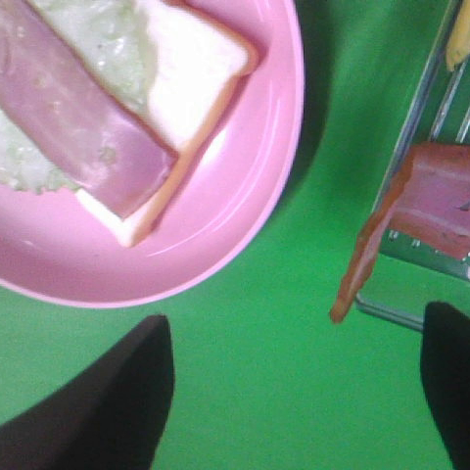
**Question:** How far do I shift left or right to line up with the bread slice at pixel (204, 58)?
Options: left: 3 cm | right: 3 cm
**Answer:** left: 3 cm

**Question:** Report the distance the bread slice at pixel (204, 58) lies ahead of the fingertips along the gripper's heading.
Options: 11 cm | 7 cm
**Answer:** 11 cm

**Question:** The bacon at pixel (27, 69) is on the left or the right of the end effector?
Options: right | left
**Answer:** left

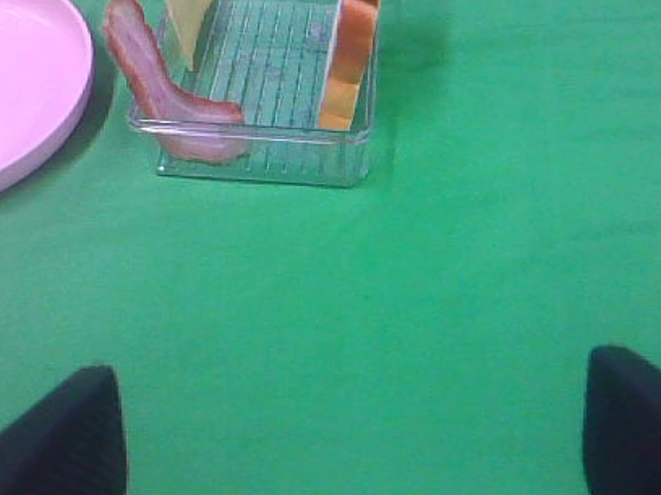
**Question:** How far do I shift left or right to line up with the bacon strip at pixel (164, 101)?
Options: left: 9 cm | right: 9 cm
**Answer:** left: 9 cm

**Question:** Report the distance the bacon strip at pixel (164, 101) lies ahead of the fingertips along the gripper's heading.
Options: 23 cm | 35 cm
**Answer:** 35 cm

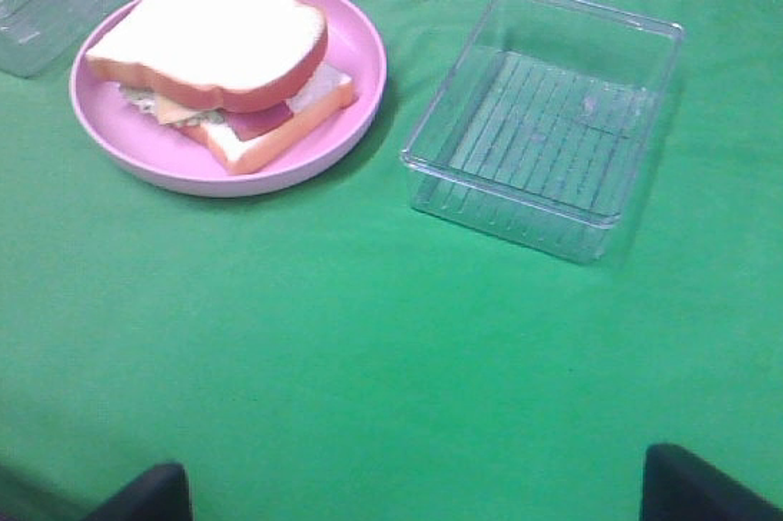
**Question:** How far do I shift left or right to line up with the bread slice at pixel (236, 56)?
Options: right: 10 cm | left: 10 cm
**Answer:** left: 10 cm

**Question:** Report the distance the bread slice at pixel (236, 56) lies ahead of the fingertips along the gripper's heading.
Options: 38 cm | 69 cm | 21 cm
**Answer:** 38 cm

